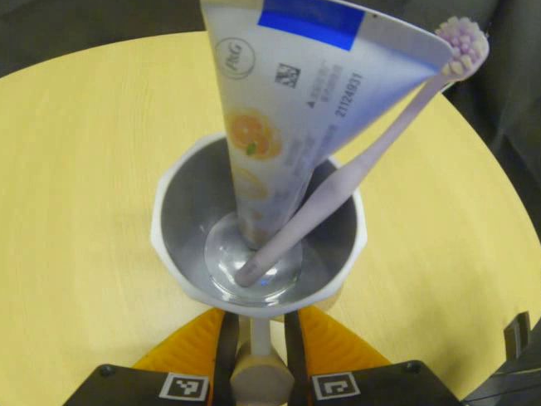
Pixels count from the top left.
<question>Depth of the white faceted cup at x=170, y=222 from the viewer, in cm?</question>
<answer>10.0 centimetres</answer>
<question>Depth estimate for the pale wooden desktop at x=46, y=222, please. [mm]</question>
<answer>204 millimetres</answer>
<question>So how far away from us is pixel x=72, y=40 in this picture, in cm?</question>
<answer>35.5 centimetres</answer>
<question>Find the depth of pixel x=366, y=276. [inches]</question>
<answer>9.5 inches</answer>
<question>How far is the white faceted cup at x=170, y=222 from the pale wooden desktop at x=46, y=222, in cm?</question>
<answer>22.2 centimetres</answer>
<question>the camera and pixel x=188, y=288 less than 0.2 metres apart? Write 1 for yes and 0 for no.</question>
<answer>1</answer>
